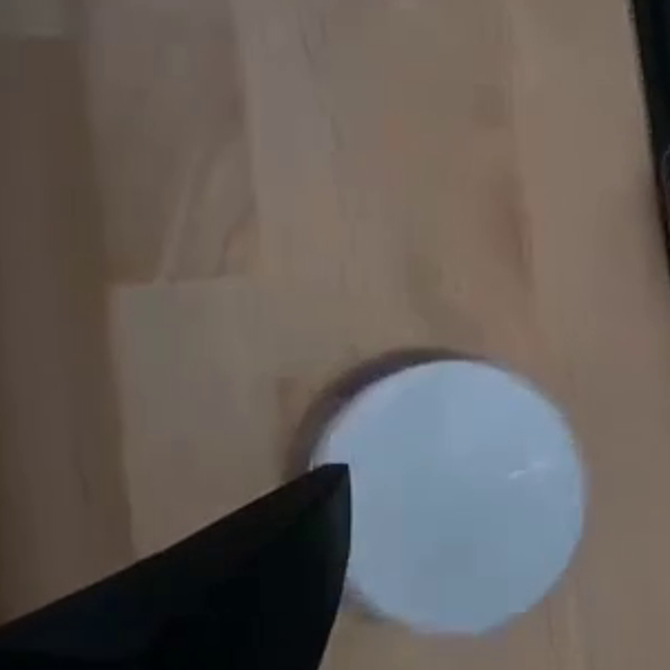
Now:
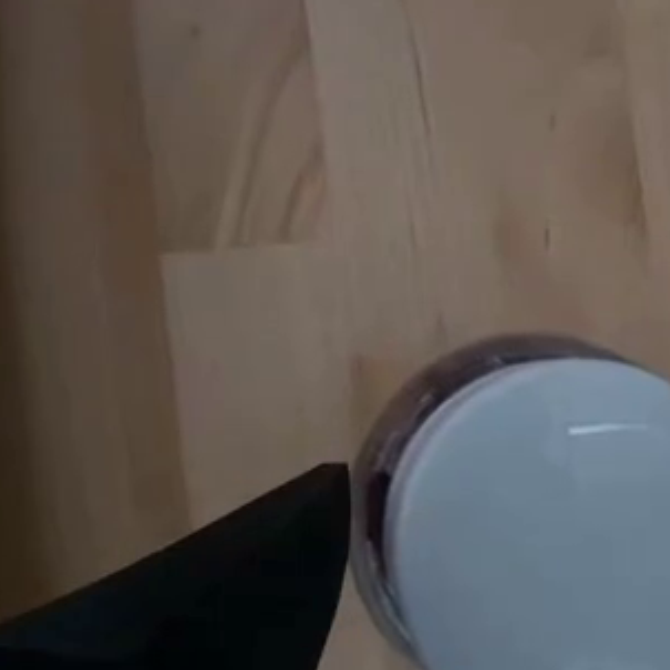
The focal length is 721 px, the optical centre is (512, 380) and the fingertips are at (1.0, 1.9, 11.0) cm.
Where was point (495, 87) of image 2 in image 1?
[404, 151]
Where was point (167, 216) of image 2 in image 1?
[115, 250]
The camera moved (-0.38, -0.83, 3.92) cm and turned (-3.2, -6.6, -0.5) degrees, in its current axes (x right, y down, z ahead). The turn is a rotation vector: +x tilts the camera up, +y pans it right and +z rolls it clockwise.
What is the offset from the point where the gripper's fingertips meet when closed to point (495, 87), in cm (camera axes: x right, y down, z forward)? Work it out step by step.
Same point in image 1: (404, 151)
Lens distortion: small
With the camera's turn undone = (404, 151) rotated by (3.2, 6.6, 0.5) degrees = (489, 108)
Disparity in y = 108 - 87 = 21 px
Pixels from centre = 108 - 380 = -272 px
Depth = (focal length * move down - pixels from centre * move ahead) / disparity = (721 * (-0.83) - (-272) * 3.92) / 21 = (-598.43 - (-1066.24)) / 21 = 467.81 / 21 = 22.3 cm
Right of the camera = (x - centre x) * depth / focal length = (495 - 512) * 22.3 / 721 = -0.5 cm
Down from the camera = (y - centre y) * depth / focal length = (87 - 380) * 22.3 / 721 = -9.1 cm
From the fingertips = (right, down, depth) - fingertips = (-0.5, -9.1, 22.3) - (1.0, 1.9, 11.0) = (-1.5, -11.0, 11.3) cm
If I closed now, would that point be between the fingertips? no
